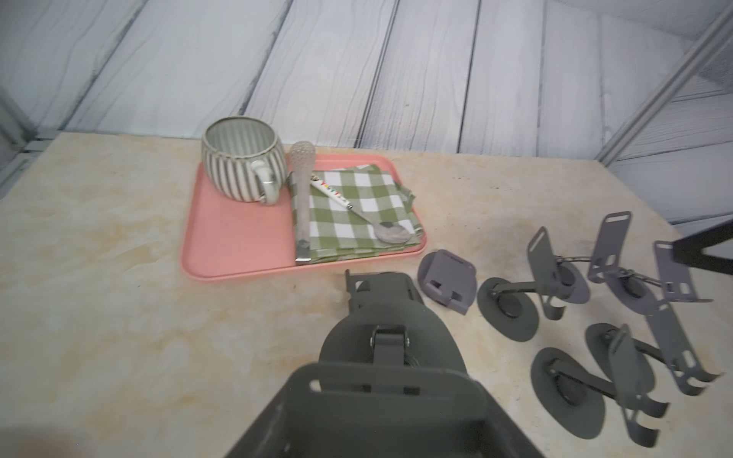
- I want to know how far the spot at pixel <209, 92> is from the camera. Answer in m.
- 0.402 m.
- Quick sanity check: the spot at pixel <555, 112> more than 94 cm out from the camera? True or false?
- False.
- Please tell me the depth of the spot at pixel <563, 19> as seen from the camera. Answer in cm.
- 47.9 cm.
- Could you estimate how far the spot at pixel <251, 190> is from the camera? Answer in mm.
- 325 mm.
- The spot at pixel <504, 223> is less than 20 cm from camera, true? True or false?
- False.
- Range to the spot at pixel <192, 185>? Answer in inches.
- 14.0 in.
